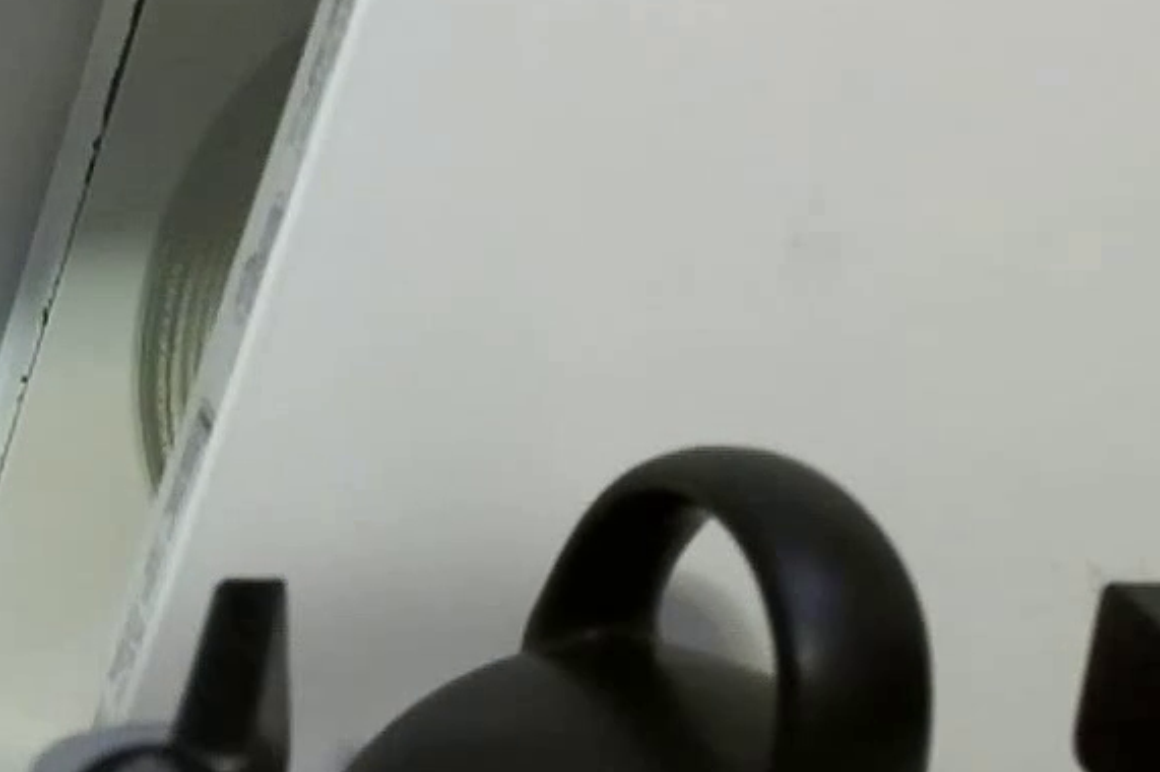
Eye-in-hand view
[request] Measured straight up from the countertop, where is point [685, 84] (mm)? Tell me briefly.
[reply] Relative to the countertop, the height of point [685, 84] is 0 mm.
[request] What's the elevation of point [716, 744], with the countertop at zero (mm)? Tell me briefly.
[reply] Point [716, 744] is 74 mm above the countertop.
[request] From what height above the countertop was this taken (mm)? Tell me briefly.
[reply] The camera is 214 mm above the countertop.
